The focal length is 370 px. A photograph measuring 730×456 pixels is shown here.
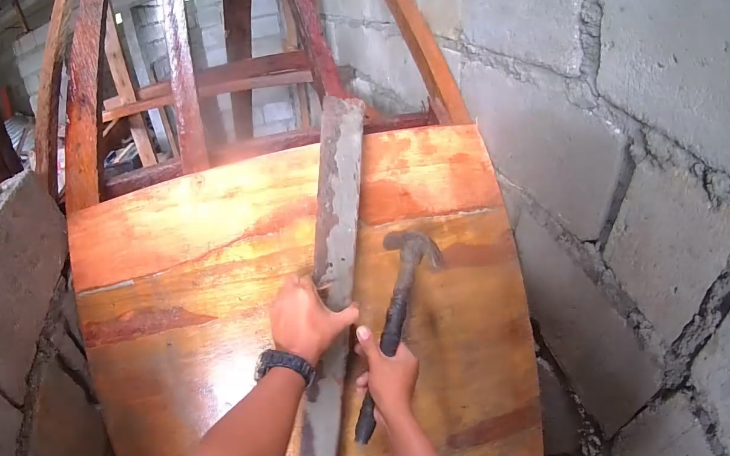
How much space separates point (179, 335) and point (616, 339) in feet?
2.29

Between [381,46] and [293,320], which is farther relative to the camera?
[381,46]

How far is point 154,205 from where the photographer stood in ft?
1.93

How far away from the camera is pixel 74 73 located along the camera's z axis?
0.63 meters

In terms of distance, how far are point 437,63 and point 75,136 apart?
781mm

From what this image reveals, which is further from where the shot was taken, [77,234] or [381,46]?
[381,46]

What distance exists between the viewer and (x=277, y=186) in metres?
0.63

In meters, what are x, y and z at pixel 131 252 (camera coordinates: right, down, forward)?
(-0.412, 0.032, 0.567)

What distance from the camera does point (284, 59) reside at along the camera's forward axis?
1.46 meters

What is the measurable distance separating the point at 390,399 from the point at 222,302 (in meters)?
0.31

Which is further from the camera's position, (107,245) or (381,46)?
(381,46)

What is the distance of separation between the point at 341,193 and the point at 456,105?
33.5 cm

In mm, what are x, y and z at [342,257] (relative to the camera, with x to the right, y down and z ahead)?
(-33, 45, 562)

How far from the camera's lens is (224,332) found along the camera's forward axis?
56.9 centimetres

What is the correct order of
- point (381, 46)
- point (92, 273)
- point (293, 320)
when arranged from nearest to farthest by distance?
point (293, 320) → point (92, 273) → point (381, 46)

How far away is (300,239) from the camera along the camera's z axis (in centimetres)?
61.6

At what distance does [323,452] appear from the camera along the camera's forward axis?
1.640 feet

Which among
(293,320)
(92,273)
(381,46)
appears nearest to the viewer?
(293,320)

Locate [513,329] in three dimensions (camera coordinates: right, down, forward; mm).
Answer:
(279, 175, 633)

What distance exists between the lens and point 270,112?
3422 mm

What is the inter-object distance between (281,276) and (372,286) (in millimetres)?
149

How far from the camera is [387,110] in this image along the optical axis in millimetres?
1158

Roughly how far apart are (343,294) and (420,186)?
0.24m
